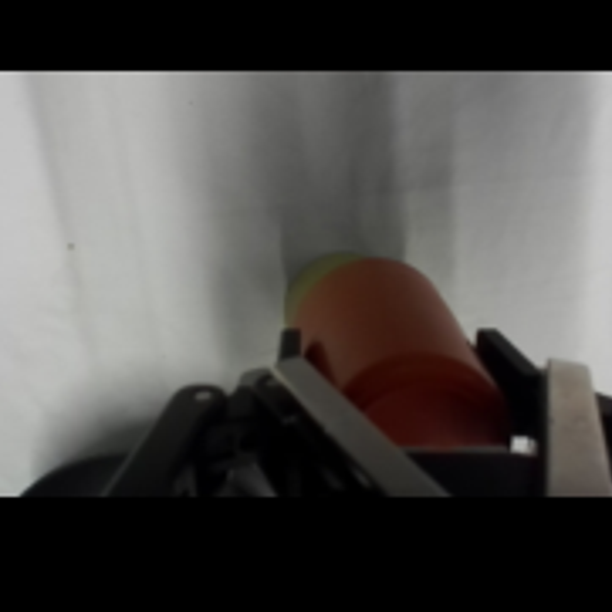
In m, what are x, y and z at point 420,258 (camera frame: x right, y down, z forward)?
(0.074, -0.031, 0.261)

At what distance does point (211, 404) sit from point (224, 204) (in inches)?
6.73

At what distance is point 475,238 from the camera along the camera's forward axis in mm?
259

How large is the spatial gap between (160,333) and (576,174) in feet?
0.926

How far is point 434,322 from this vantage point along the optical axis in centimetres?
13.0

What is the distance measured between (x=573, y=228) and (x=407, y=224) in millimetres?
108

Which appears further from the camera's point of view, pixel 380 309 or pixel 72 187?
pixel 72 187

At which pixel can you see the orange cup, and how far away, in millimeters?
(390, 343), 119 millimeters

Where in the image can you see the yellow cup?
[326,265]

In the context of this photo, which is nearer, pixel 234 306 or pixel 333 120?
pixel 333 120

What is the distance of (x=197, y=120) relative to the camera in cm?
23.5

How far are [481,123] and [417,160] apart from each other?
0.144 feet

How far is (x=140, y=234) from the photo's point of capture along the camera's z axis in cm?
25.1

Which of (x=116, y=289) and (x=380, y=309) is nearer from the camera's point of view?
(x=380, y=309)

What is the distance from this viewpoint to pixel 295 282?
0.848 ft

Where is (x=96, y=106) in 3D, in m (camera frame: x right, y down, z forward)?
(-0.121, -0.115, 0.232)

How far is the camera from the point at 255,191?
247mm

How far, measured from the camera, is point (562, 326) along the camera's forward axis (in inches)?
10.87

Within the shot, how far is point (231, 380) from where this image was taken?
27.7 cm
